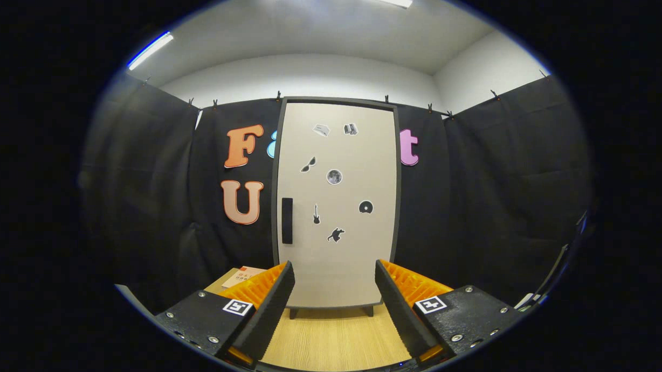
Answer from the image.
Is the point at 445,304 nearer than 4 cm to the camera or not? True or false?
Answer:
False.
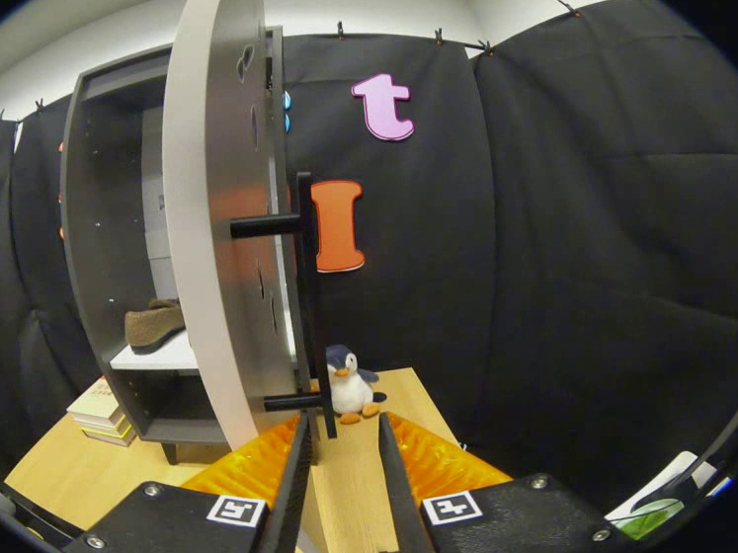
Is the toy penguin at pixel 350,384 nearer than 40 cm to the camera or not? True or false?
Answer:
False.
